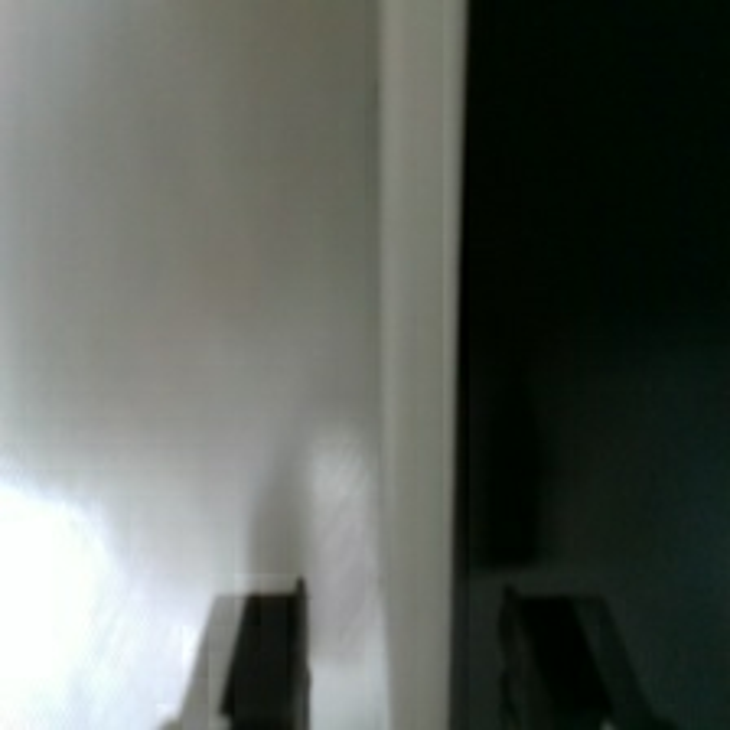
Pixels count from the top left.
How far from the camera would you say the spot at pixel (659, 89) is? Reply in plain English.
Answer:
That's 8.3 cm.
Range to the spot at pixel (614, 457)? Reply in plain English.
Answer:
It's about 9.5 cm away.
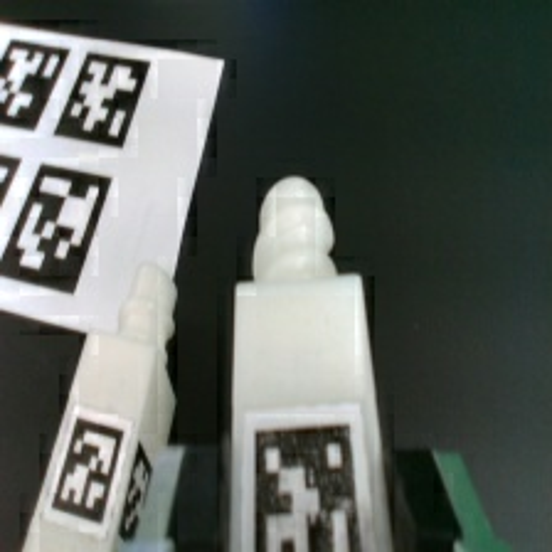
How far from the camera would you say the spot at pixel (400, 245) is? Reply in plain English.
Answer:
That's 20.5 cm.
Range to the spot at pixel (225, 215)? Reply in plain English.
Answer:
It's about 21.6 cm away.
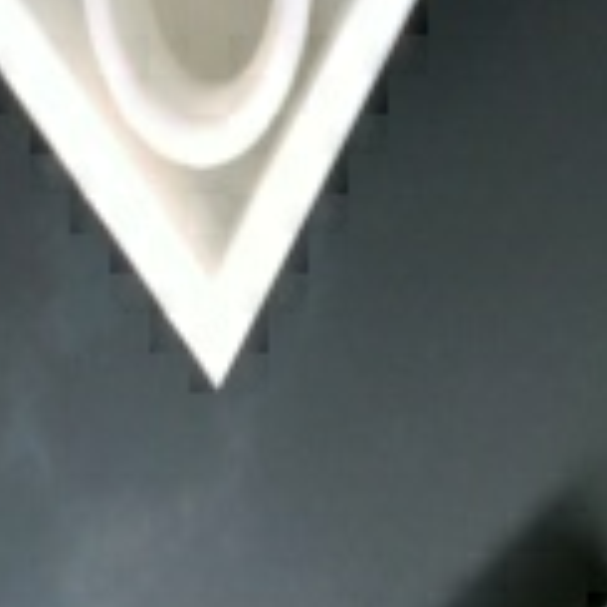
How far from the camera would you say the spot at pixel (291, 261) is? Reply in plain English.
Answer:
That's 14.7 cm.
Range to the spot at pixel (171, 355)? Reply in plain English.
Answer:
It's about 14.9 cm away.
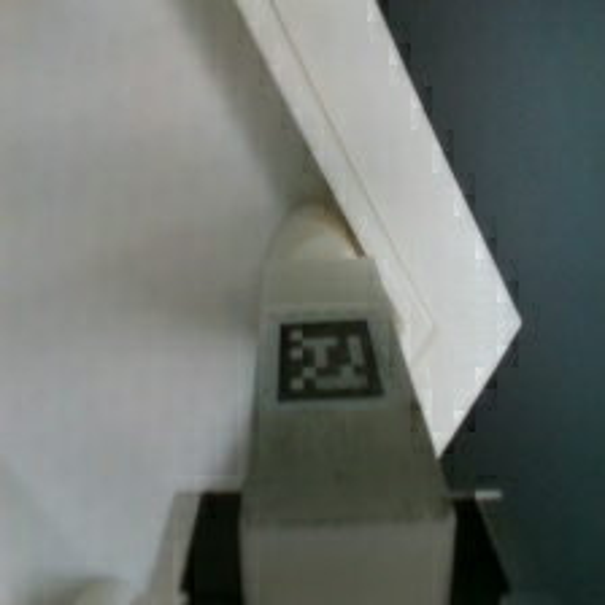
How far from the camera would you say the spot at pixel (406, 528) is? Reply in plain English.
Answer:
That's 6.1 cm.
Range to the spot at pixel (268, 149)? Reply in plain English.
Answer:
It's about 14.2 cm away.
